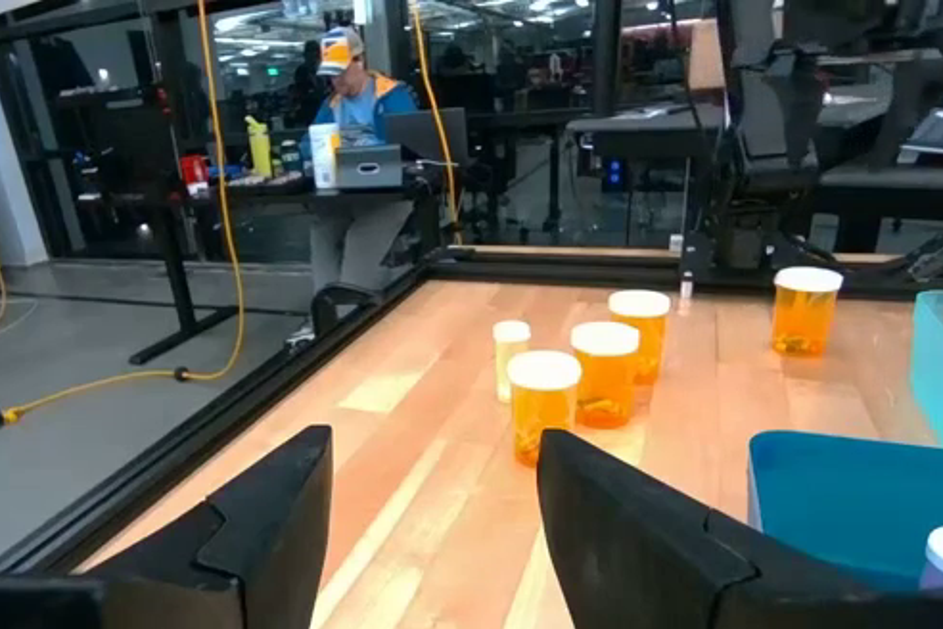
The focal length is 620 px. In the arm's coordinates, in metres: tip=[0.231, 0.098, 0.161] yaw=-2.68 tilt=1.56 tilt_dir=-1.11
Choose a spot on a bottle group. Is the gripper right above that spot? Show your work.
Bottle group: pixel (545, 401)
Spot straight below the gripper: below the picture
Error right in the picture ≈ 0.080 m
Error up in the picture ≈ 0.251 m
Picture right, in the arm's axes = (cos(yaw), sin(yaw)) = (cos(-2.68), sin(-2.68)) = (-0.895, -0.445)
Picture up, in the arm's axes = (-sin(yaw), cos(yaw)) = (0.445, -0.895)
Move = error right × picture right + error up × picture up = 0.080 × (-0.895, -0.445) + 0.251 × (0.445, -0.895) = (0.040, -0.260) m
Target = tip + move = (0.231, 0.098) + (0.040, -0.260) = (0.271, -0.162) m
Distance to move = √(0.040² + (-0.260)²) = 0.263 m
Lined up (within 0.02 m)? 0.263 ≥ 0.02, so no
